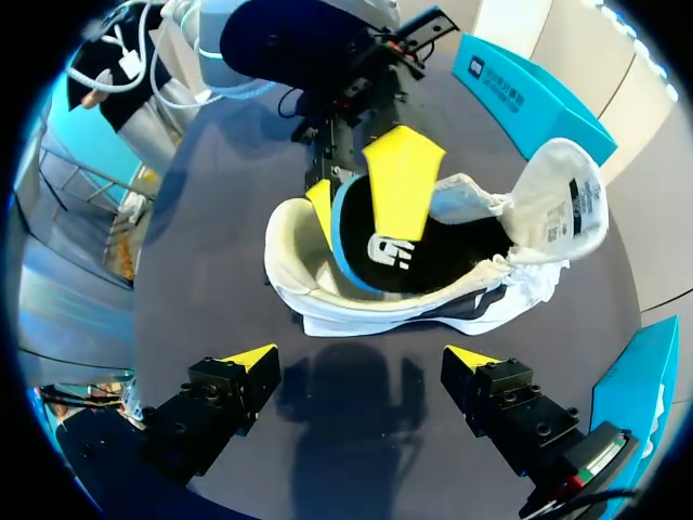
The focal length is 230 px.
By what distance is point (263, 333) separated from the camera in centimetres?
19.6

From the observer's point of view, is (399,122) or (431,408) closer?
(399,122)

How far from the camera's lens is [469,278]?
0.109 m

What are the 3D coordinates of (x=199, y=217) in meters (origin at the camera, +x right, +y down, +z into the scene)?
(-0.209, -0.064, 0.236)

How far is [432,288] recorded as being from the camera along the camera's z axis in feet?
0.393

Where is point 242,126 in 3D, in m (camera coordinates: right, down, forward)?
(-0.206, -0.243, 0.300)

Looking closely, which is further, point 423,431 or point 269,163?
point 269,163

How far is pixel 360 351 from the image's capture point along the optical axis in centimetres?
19.5

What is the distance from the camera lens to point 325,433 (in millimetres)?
167

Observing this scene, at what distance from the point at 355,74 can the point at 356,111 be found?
0.088 feet

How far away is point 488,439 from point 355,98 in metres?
0.321

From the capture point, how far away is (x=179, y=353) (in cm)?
18.0

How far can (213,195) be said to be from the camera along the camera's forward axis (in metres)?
0.248

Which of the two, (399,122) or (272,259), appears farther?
(272,259)

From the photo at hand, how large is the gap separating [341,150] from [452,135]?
0.288m

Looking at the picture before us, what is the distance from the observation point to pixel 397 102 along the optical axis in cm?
7.2

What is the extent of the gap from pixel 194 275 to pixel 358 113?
236 mm

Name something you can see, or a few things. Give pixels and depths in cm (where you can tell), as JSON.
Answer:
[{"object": "white low-top sneaker", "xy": [433, 293], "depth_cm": 11.7}, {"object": "tongue", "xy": [567, 205]}]
